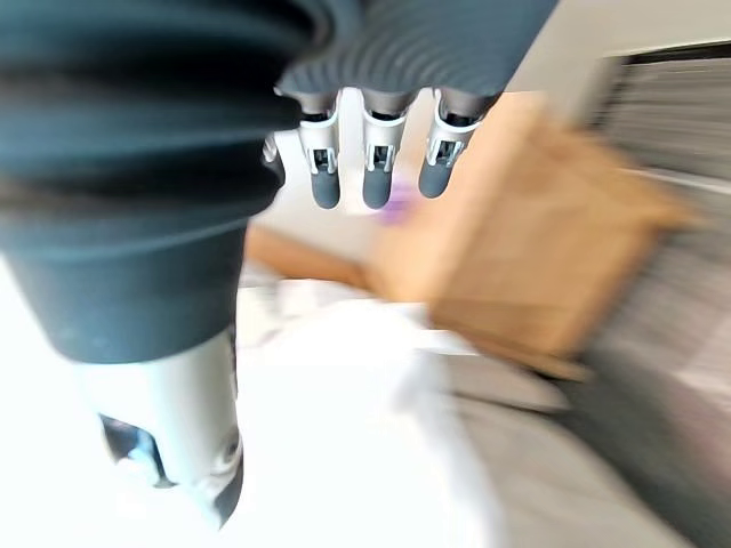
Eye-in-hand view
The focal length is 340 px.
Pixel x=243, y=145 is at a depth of 6.2 centimeters.
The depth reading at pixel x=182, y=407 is 7.9 centimeters.
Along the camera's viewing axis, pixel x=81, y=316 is 6.3 centimeters out.
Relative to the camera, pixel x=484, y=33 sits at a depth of 6.7 centimeters.
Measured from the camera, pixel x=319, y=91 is 8.0 centimeters away.
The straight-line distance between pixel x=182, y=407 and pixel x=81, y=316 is 2.9 centimeters.
